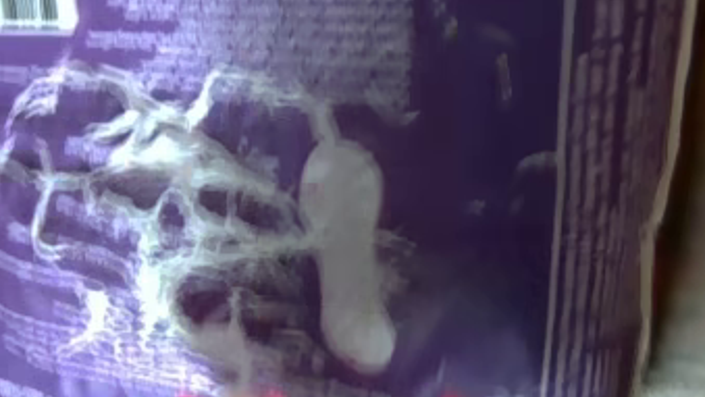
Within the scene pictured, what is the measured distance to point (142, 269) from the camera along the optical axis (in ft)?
0.343

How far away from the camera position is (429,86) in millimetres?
76

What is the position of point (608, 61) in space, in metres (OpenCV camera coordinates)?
(0.027, -0.015, 0.070)

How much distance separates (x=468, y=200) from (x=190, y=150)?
0.132ft

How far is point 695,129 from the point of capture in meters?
0.111

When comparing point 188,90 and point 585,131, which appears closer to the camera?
point 585,131

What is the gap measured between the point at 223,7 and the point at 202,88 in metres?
0.011

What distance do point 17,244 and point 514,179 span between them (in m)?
0.088

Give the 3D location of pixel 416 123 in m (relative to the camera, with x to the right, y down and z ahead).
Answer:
(0.008, -0.008, 0.077)

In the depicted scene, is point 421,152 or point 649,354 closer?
point 421,152

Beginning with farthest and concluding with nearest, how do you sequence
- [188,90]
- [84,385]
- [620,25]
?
1. [84,385]
2. [188,90]
3. [620,25]

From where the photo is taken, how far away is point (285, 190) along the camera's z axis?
0.088 m

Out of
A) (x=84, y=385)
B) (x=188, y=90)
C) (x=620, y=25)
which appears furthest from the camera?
(x=84, y=385)

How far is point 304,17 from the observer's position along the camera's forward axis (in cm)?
8.3

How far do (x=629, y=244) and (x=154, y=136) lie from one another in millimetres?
65

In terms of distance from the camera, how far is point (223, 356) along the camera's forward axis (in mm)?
100

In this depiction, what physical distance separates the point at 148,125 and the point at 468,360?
0.054 m

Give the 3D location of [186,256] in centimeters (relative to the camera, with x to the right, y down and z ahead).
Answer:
(-2.3, 0.8, 9.9)

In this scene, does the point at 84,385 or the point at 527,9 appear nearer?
the point at 527,9

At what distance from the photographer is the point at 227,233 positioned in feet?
0.308

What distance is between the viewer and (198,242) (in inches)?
3.82

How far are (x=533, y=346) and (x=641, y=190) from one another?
0.074ft

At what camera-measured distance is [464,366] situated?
0.080 meters
